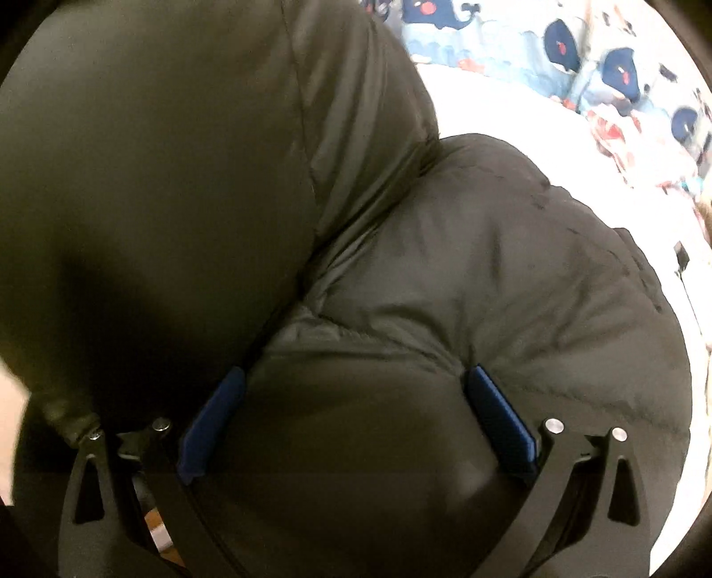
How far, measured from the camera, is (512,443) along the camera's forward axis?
68 mm

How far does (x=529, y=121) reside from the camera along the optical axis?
0.461 m

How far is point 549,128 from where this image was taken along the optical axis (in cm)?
44.8

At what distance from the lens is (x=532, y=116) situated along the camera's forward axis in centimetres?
47.5

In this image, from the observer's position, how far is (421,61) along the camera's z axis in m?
0.692

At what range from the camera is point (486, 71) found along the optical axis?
24.69 inches

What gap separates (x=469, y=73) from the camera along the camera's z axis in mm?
633

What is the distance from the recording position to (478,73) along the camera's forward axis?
64.4 cm
